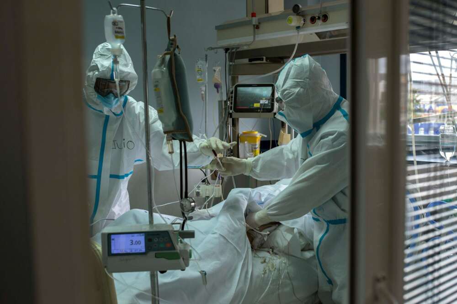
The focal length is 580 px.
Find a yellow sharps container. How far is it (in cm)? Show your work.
Location: (249, 144)
Endpoints: (245, 157), (253, 130)
Span in pixels = sqrt((253 - 245)^2 + (157 - 130)^2) = 28 px
True span ≈ 17.6 cm
Depth = focal length * true span / span in pixels = 580 * 17.6 / 28 = 364.6 cm
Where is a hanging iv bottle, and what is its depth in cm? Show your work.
Location: (114, 31)
Endpoints: (113, 9), (117, 55)
Span in pixels = sqrt((117 - 113)^2 + (55 - 9)^2) = 46 px
True span ≈ 14.3 cm
Depth = focal length * true span / span in pixels = 580 * 14.3 / 46 = 180.3 cm
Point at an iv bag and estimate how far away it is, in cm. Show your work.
Location: (172, 93)
Endpoints: (169, 40), (178, 139)
Span in pixels = sqrt((178 - 169)^2 + (139 - 40)^2) = 99 px
True span ≈ 31.1 cm
Depth = focal length * true span / span in pixels = 580 * 31.1 / 99 = 182.2 cm
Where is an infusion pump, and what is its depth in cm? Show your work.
Location: (145, 248)
Endpoints: (102, 248), (190, 248)
Span in pixels = 190 - 102 = 88 px
True span ≈ 26.5 cm
Depth = focal length * true span / span in pixels = 580 * 26.5 / 88 = 174.7 cm
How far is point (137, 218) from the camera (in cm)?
262.1
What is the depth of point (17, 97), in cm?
124.7
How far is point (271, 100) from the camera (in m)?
3.401
